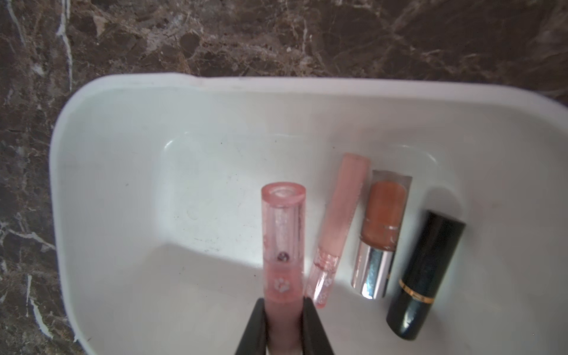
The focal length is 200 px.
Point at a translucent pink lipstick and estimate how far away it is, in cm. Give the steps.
Pixel: (281, 289)
Endpoints: (263, 268), (303, 268)
Span in the image = 303 - 263 = 40 px
Actual span ≈ 1.5 cm
Distance from the camera = focal length * actual span / span in the image = 200 * 1.5 / 40 = 7.5 cm
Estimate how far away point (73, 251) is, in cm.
11.8
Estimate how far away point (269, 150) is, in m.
0.146
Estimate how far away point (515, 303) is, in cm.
9.0
